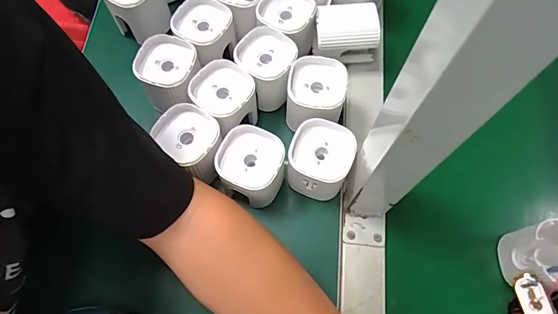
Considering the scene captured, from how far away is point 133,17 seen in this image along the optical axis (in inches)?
16.84

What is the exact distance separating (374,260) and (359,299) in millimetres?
38

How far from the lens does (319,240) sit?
385 mm

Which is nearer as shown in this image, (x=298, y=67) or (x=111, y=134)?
(x=111, y=134)

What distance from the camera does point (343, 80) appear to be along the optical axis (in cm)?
37.6

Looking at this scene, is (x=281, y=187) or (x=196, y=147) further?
(x=281, y=187)

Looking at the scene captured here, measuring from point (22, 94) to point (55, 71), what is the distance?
0.03 metres

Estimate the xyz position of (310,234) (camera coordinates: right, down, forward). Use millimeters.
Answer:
(30, 74, 387)

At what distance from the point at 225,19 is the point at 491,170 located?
35.5cm

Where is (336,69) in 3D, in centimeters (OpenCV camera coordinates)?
(5.4, -8.2, 38.1)

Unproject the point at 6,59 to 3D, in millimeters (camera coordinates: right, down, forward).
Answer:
(-150, -54, 223)

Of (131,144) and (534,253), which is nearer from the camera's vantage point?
(131,144)

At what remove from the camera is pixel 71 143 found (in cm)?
25.6

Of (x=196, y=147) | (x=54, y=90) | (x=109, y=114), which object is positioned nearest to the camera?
(x=54, y=90)

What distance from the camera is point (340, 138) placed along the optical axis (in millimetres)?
358

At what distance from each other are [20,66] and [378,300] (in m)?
0.32

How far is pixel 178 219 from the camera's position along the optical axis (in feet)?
1.03

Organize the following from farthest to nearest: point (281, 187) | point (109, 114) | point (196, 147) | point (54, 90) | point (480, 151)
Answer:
point (480, 151) → point (281, 187) → point (196, 147) → point (109, 114) → point (54, 90)

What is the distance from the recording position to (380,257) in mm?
376

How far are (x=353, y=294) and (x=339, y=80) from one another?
0.642ft

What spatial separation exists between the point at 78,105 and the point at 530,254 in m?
0.39

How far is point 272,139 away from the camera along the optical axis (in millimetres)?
354

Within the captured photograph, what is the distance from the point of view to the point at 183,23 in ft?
1.37
